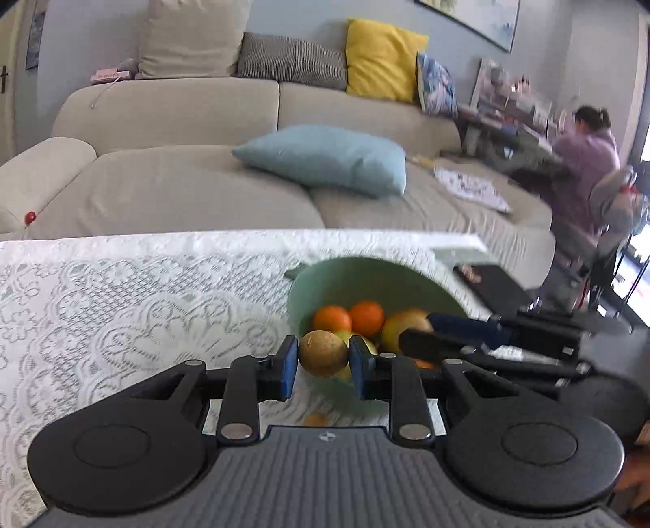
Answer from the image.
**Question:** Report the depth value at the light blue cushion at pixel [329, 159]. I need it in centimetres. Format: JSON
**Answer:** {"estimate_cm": 70.7}

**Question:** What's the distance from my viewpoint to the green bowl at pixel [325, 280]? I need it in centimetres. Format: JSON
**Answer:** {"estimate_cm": 34.4}

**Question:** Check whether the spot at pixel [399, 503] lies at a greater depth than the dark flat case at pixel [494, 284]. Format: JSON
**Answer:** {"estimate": false}

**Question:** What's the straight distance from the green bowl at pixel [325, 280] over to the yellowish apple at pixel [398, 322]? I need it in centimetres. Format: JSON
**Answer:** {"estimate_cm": 9.4}

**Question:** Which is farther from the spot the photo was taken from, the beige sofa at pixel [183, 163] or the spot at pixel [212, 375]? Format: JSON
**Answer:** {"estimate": "beige sofa at pixel [183, 163]"}

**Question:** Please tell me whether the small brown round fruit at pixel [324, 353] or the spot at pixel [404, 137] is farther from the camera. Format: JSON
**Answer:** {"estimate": "spot at pixel [404, 137]"}

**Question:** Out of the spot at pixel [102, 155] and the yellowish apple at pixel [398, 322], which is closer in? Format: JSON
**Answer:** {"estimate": "yellowish apple at pixel [398, 322]"}

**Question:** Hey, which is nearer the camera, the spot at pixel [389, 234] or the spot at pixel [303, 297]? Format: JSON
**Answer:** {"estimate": "spot at pixel [303, 297]"}

